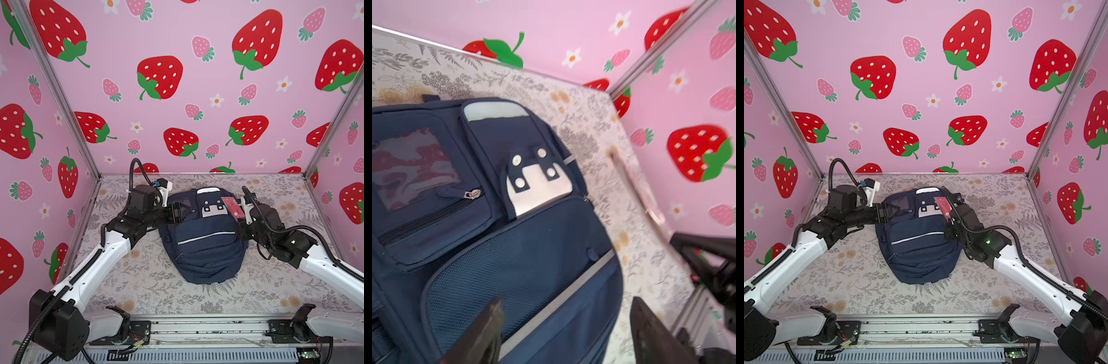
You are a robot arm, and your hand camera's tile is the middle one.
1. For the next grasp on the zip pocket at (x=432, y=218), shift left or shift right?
left
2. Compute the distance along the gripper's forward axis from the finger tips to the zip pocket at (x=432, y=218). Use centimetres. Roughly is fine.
13
